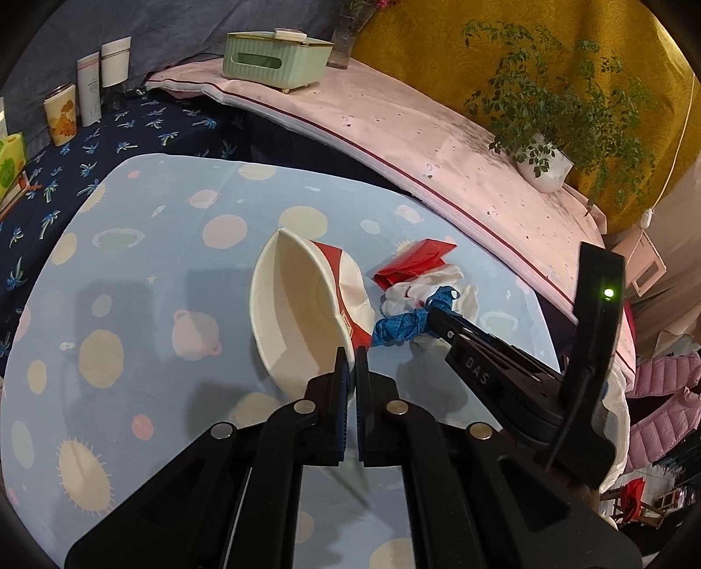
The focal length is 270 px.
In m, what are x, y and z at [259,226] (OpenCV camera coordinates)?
(-0.093, -0.058, 0.258)

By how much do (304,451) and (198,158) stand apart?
1.255 feet

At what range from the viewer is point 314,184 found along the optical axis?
1.058 feet

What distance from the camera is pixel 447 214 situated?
0.358 meters

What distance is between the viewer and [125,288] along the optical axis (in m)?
0.180

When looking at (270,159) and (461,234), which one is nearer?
(461,234)

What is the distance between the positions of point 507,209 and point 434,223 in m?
0.170

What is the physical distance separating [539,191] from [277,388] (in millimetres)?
773

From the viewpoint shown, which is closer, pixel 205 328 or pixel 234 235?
pixel 205 328

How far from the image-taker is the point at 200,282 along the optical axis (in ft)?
0.680

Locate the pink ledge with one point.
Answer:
[395, 131]

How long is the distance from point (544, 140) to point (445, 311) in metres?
0.635

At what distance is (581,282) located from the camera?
95mm

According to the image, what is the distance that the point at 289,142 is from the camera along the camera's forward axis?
45.6cm

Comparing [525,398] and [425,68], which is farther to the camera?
[425,68]

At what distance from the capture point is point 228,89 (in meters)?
0.371

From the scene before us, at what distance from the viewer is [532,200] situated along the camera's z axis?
50.3 centimetres

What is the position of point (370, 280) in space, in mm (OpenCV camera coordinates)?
(18, -3, 263)
